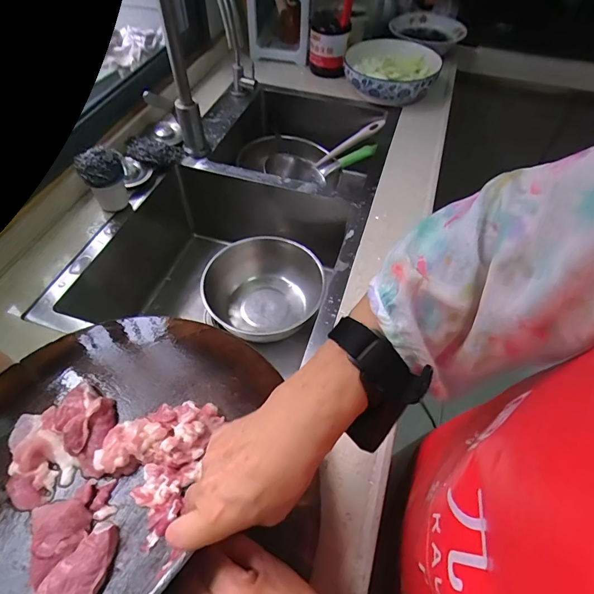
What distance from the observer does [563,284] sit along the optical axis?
200 mm

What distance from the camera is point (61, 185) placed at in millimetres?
611

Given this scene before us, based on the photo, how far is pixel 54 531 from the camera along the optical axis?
32.9cm

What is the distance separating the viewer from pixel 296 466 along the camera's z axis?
255mm

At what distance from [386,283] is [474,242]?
61 millimetres

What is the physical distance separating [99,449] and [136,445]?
1.49 inches

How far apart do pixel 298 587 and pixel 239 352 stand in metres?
0.243

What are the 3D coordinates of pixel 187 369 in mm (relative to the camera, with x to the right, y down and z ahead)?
(-126, 83, 445)

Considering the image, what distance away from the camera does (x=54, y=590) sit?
1.008 ft

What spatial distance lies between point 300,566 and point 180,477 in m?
0.132

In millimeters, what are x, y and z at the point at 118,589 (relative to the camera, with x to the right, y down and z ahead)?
(-149, 244, 324)

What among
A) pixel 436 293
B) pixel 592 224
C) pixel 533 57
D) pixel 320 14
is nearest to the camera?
pixel 592 224

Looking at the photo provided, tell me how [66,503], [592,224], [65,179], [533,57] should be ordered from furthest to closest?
1. [533,57]
2. [65,179]
3. [66,503]
4. [592,224]

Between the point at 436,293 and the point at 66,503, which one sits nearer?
the point at 436,293

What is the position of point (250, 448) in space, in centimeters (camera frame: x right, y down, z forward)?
(-3.2, 10.4, 26.8)

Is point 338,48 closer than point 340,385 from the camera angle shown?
No

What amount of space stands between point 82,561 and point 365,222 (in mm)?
589

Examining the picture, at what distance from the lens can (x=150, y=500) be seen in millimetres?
358

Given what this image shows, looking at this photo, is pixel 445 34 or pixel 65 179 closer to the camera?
pixel 65 179

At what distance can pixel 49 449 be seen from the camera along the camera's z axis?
0.381 metres

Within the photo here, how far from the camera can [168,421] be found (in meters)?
0.387

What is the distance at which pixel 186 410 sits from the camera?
0.397 meters

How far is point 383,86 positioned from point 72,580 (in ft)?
3.299
